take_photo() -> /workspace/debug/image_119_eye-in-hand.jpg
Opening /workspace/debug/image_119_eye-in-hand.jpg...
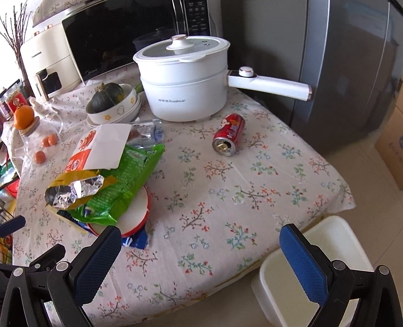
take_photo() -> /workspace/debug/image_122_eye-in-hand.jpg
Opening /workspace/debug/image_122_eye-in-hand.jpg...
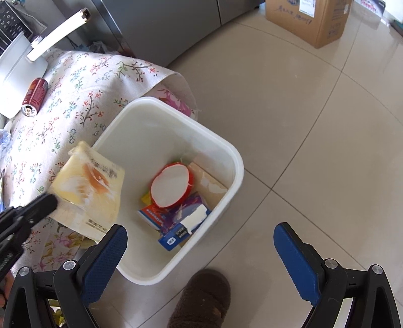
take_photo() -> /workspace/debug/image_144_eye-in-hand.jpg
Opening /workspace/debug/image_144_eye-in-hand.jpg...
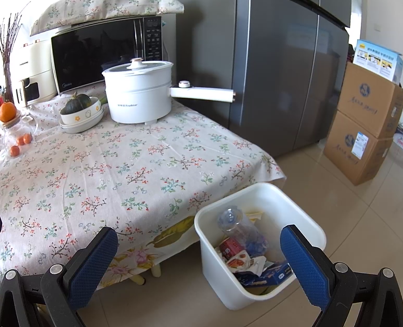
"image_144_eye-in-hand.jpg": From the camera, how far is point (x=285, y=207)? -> Roughly 390 mm.
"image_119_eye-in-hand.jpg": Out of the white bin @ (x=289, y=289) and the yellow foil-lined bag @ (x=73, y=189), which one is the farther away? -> the white bin
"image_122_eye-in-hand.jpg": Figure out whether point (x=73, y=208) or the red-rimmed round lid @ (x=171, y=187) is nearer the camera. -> Closer: point (x=73, y=208)
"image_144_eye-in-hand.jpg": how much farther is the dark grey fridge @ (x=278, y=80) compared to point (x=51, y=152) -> Estimated 187 mm.
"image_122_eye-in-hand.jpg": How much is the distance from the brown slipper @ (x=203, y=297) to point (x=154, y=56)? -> roughly 703 mm
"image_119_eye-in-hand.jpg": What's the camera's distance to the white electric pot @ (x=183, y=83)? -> About 345 mm.
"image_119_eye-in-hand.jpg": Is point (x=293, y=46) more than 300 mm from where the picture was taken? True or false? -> true
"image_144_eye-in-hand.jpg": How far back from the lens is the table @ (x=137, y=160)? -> Its depth is about 414 mm.
